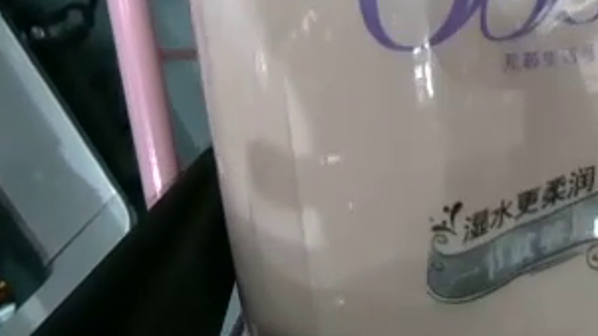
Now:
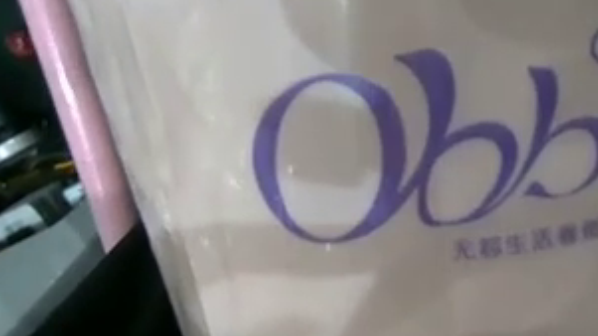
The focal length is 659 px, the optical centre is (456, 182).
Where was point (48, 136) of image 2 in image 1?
out of view
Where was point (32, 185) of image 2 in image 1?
out of view
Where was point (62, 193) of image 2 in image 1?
out of view
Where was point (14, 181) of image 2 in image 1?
out of view
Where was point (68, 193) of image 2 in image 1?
out of view
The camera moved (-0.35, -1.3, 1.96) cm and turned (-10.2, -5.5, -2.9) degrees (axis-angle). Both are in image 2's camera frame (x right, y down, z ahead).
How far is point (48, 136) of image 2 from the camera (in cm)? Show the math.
In image 1: out of view, so can't triangulate
Depth by eye ≈ 67.7 cm
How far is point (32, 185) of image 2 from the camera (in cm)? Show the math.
In image 1: out of view, so can't triangulate
Depth by eye ≈ 73.8 cm
